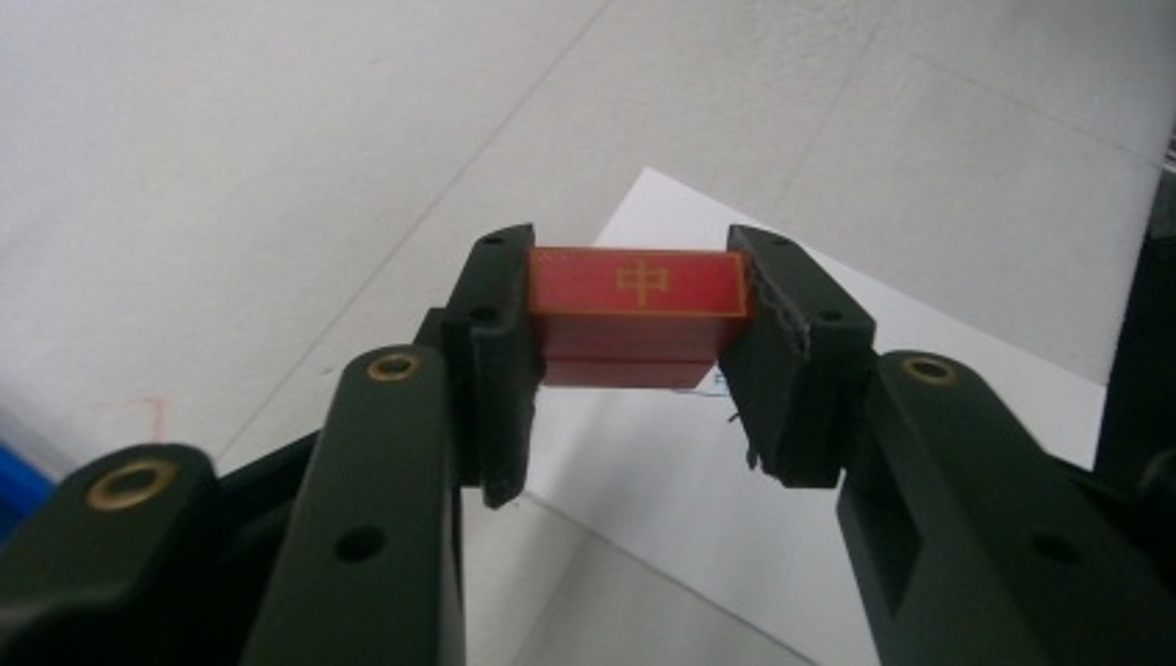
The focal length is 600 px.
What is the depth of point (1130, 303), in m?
0.19
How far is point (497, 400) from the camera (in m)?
0.08
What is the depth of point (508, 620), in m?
0.14
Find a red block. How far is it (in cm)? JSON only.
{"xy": [639, 312], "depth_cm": 8.0}
